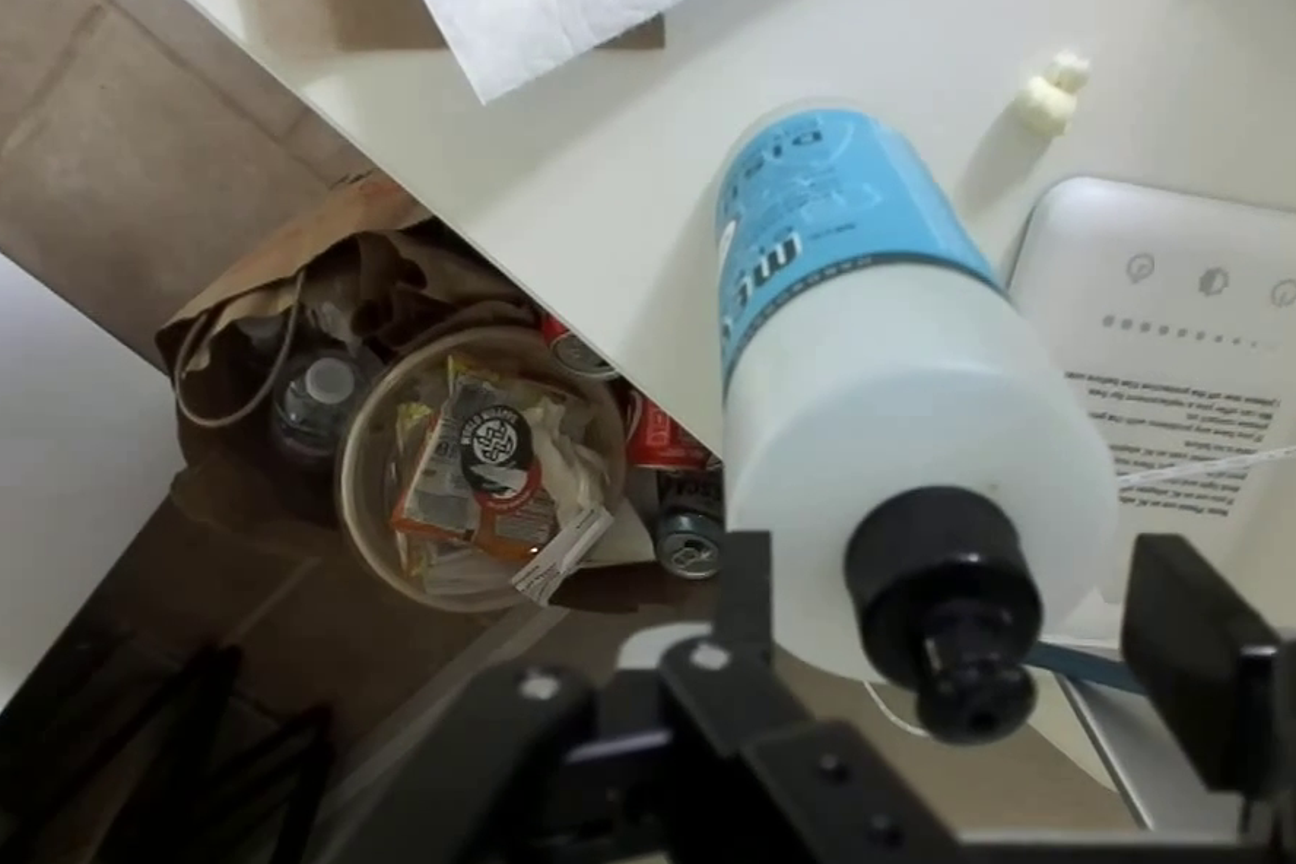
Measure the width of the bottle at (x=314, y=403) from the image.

1.9 inches

